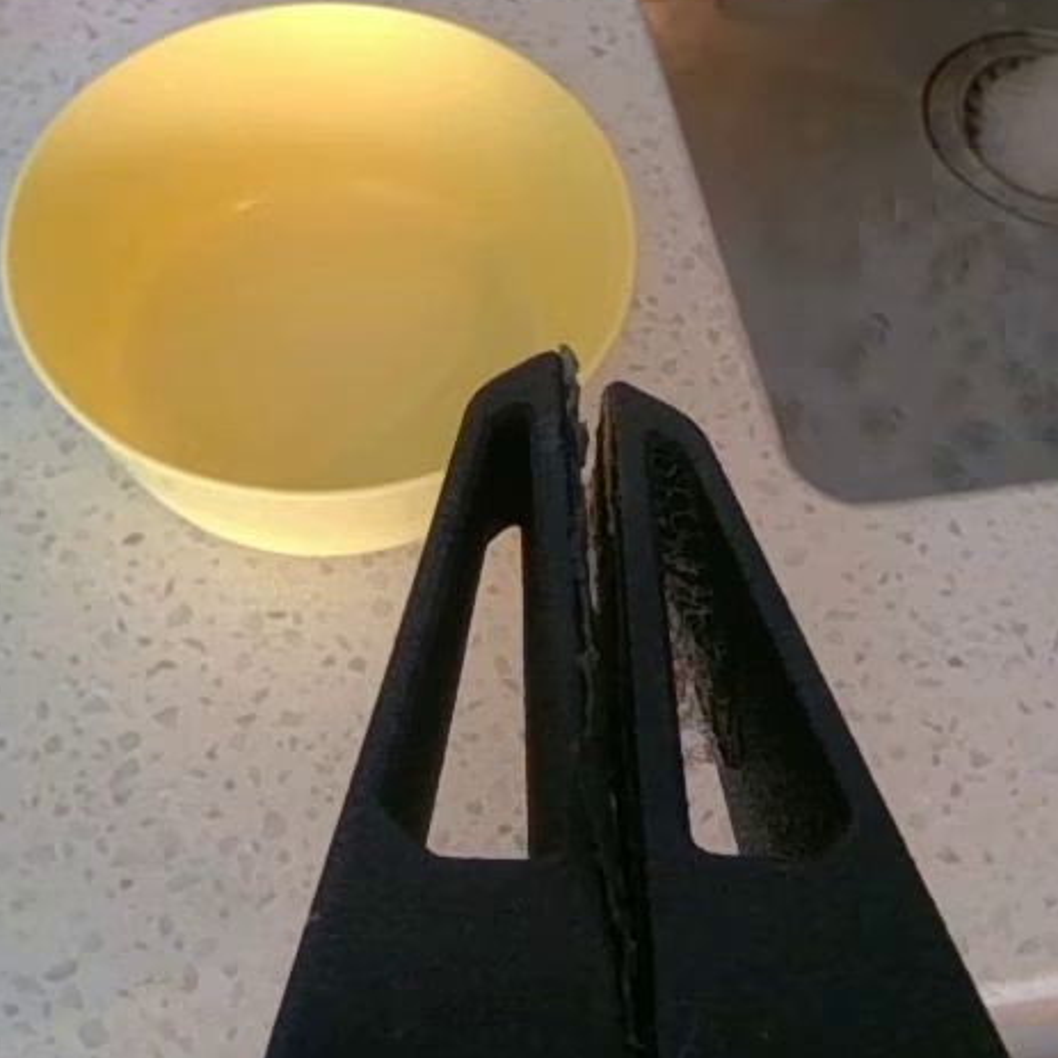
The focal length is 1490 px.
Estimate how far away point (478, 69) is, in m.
0.316
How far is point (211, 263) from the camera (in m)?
0.333
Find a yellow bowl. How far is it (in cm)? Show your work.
Pixel: (321, 266)
Edges: (108, 449), (521, 55)
Span in the image = √((521 − 108)² + (449 − 55)²) = 571 px
Physical span ≈ 11.9 cm
Distance = focal length × physical span / span in the image = 1490 × 11.9 / 571 = 31.1 cm
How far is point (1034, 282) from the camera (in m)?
0.587
